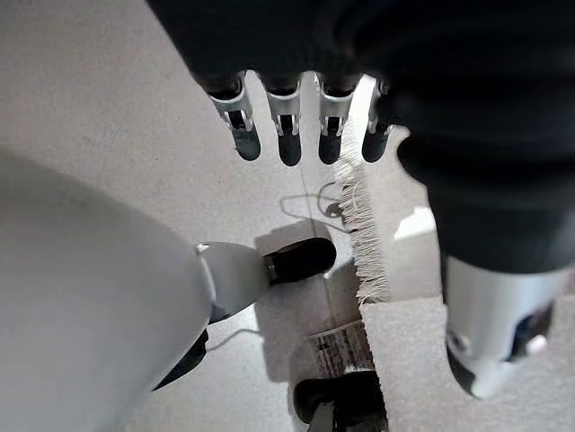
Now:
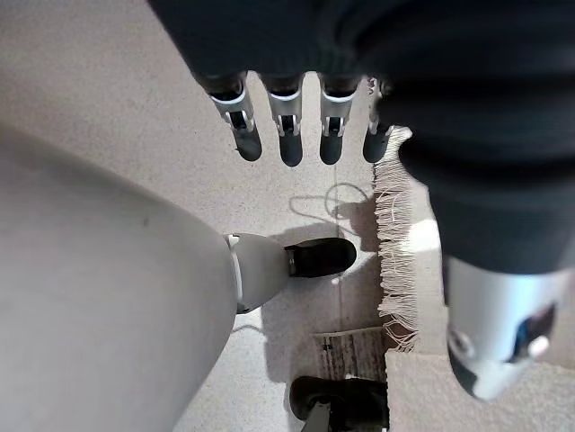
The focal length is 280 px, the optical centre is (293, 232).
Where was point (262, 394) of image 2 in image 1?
[266, 404]
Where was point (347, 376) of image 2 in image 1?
[346, 371]
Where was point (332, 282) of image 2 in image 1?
[318, 282]
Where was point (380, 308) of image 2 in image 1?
[358, 294]
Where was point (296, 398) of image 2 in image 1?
[300, 403]
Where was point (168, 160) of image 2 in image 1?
[133, 190]
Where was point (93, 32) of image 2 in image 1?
[39, 77]
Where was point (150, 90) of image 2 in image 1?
[104, 124]
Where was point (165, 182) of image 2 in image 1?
[134, 212]
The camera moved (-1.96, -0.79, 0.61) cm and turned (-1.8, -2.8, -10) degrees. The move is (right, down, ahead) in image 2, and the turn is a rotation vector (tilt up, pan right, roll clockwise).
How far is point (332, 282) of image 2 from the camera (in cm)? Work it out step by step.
Same point in image 1: (318, 282)
Lens distortion: small
Without the rotation = (318, 282) rotated by (1.8, 2.8, 10) degrees = (323, 278)
Shift in x = 323 − 332 = -9 px, too small to triangulate
Estimated depth ≈ 56.7 cm
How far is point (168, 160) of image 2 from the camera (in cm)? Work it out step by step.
Same point in image 1: (133, 190)
Lens distortion: small
Without the rotation = (133, 190) rotated by (1.8, 2.8, 10) degrees = (160, 157)
Shift in x = 160 − 168 = -8 px, too small to triangulate
Estimated depth ≈ 61.1 cm
